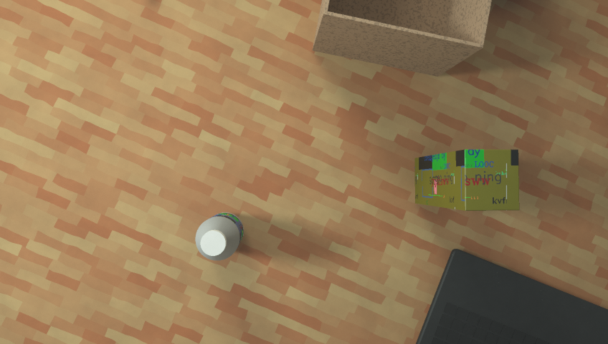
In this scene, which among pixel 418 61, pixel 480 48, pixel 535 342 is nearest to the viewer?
pixel 480 48

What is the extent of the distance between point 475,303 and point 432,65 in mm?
366

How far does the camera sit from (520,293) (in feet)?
2.56

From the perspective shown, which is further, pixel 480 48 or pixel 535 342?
pixel 535 342

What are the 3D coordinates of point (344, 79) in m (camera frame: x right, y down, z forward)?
(0.062, -0.142, 0.782)

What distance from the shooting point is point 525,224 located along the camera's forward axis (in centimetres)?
79.5

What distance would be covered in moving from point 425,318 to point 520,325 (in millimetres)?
146

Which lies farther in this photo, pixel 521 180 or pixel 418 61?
pixel 521 180

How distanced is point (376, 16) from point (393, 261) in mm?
381

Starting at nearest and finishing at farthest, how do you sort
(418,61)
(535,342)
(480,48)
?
(480,48) < (418,61) < (535,342)

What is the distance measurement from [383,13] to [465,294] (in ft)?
1.47

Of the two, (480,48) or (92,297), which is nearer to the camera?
(480,48)

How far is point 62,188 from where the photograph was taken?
2.467ft

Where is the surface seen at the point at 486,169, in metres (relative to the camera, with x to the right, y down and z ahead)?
(0.210, -0.003, 0.582)

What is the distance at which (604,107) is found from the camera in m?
0.81

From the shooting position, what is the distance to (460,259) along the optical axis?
0.78 metres

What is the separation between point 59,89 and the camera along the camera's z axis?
755 mm

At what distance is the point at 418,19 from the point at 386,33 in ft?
0.59

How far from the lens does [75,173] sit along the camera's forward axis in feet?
2.47

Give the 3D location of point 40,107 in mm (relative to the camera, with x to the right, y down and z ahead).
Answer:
(-391, -95, 752)

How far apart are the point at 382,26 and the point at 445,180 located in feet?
0.69

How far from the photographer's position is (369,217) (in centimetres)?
78.0

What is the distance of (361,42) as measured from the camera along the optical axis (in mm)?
694
